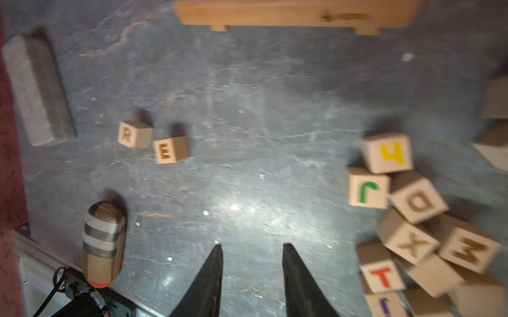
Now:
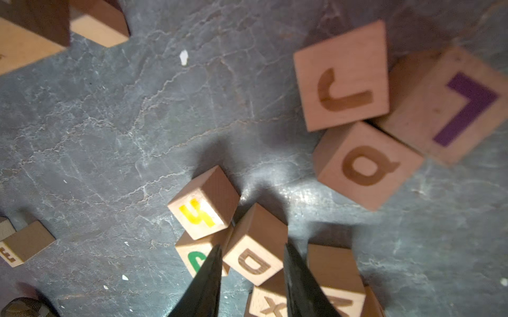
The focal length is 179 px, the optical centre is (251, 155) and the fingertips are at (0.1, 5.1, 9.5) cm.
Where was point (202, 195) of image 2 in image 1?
[405, 140]
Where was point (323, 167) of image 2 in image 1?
out of view
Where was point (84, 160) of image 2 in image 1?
[273, 100]
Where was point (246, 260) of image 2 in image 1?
[413, 198]
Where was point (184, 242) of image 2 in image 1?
[361, 173]
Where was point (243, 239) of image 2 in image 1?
[421, 181]
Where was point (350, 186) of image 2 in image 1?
out of view
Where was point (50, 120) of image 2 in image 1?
[266, 65]
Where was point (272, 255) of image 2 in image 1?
[441, 198]
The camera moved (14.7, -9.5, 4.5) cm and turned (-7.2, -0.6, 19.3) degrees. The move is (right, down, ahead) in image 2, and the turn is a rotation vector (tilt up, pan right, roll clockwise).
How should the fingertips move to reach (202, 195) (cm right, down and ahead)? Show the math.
Same point in image 1: (405, 140)
Lens distortion: small
Without the rotation = (405, 140) rotated by (7.2, 0.6, -19.3) degrees = (396, 64)
Parallax in x = 396 - 202 = 194 px
Pixels from centre = 396 - 251 = 145 px
Depth = (focal length * move right - pixels from centre * move ahead) / parallax = (179 * 14.7 - 145 * 4.5) / 194 = (2631.3 - 652.5) / 194 = 1978.8 / 194 = 10.2 cm
Right of the camera ≈ -2.8 cm
Down from the camera ≈ 2.1 cm
From the fingertips = (right, down, depth) - fingertips = (-2.8, 2.1, 10.2) - (0.1, 5.1, 9.5) = (-2.9, -3.0, 0.7) cm
Would closing now pinch that exact spot? no
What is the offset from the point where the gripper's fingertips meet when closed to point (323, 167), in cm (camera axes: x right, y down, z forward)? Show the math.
Same point in image 1: out of view, so can't triangulate
Depth by eye ≈ 8.0 cm
Right of the camera = (x - centre x) * depth / focal length = (323 - 251) * 8.0 / 179 = 3.2 cm
Down from the camera = (y - centre y) * depth / focal length = (167 - 155) * 8.0 / 179 = 0.5 cm
From the fingertips = (right, down, depth) - fingertips = (3.2, 0.5, 8.0) - (0.1, 5.1, 9.5) = (3.1, -4.6, -1.5) cm
Would closing now pinch that exact spot? no
